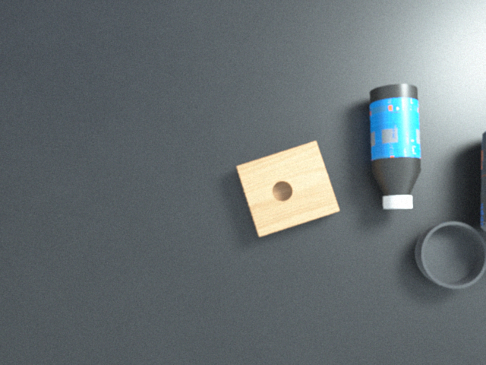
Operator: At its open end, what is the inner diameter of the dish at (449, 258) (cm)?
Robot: 6.5
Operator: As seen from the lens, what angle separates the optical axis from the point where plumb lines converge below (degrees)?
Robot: 5
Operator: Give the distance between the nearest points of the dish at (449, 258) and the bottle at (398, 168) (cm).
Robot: 3.1
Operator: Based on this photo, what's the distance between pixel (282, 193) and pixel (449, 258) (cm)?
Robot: 19.9
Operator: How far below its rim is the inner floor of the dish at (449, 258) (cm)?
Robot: 2.1
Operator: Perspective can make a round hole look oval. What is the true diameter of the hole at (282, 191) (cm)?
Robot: 2.3
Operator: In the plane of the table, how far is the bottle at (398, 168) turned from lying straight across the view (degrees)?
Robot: 89
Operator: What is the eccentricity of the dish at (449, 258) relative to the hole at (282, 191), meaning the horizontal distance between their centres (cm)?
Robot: 19.6
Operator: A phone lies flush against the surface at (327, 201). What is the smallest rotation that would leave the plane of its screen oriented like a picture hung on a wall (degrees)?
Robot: 90
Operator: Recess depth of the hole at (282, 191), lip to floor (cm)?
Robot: 1.5
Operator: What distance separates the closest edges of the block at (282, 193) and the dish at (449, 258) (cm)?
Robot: 9.5
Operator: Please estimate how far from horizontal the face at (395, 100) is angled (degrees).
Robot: 13
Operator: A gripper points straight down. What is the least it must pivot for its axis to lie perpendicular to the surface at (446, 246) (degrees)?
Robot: 0
